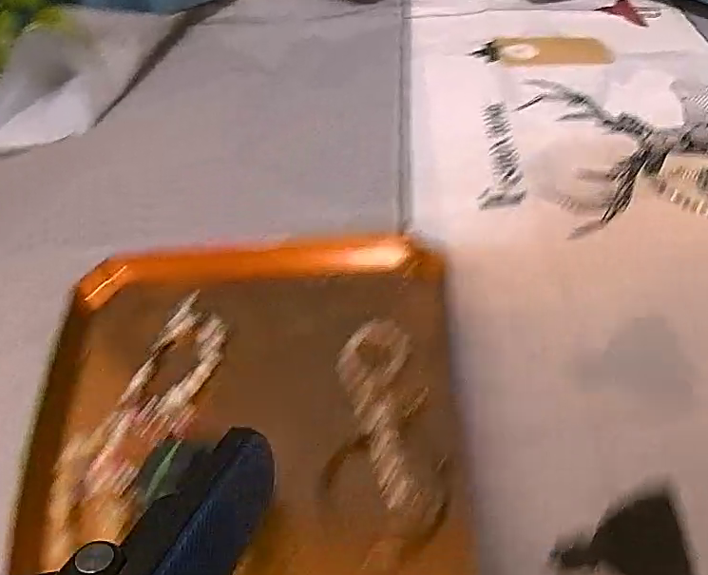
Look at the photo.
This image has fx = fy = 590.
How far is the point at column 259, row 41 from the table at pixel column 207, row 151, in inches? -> Approximately 7.6 in.
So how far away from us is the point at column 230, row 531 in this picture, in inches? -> Approximately 3.9 in.
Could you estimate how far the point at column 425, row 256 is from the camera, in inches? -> Approximately 13.5 in.
